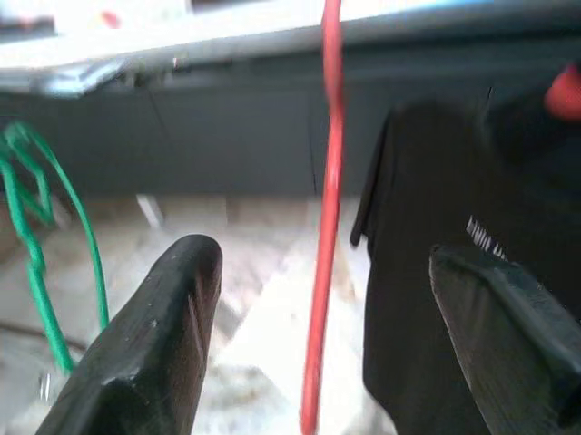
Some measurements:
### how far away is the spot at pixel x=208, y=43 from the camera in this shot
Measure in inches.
37.4 inches

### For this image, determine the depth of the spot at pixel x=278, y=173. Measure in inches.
37.9 inches

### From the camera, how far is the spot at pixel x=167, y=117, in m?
0.892 metres

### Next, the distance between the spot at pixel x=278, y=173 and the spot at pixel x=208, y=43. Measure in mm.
381 millimetres

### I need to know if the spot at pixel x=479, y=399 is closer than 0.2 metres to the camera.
yep

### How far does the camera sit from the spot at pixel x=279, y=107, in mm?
833 millimetres

